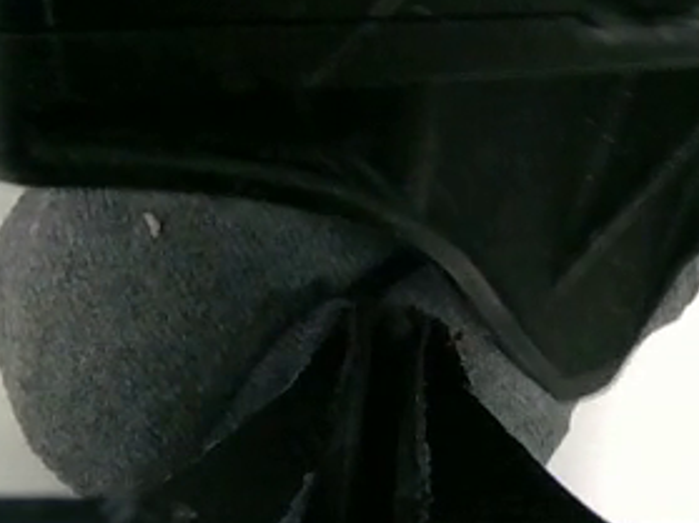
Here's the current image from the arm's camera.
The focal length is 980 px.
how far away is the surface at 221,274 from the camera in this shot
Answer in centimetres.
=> The camera is 13.6 cm from the surface at 221,274.
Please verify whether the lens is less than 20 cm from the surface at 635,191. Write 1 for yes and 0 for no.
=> 1
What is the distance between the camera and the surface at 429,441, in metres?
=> Close to 0.094 m.
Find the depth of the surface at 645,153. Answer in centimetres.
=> I'd say 11.1 cm.
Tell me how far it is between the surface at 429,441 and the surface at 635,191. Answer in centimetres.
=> 4.2 cm or so.
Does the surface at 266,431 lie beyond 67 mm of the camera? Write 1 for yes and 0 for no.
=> 1
